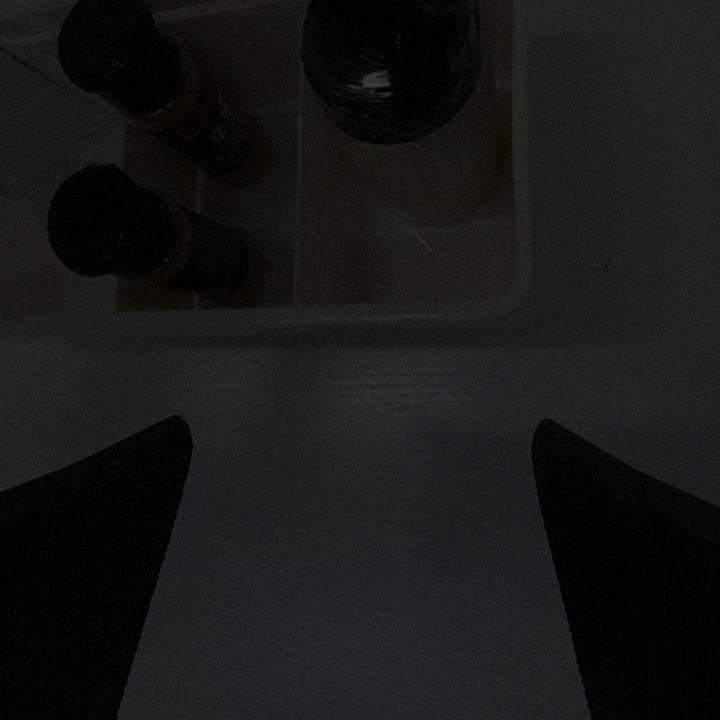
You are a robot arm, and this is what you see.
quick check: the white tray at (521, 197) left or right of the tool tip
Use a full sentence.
Horizontally, the white tray at (521, 197) is offset from the gripper to the right.

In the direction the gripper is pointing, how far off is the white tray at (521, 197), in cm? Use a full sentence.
Counting only the direction the gripper points, the white tray at (521, 197) is ahead of the jaw tips by 7.9 cm.

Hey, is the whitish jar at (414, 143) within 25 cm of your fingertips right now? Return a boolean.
true

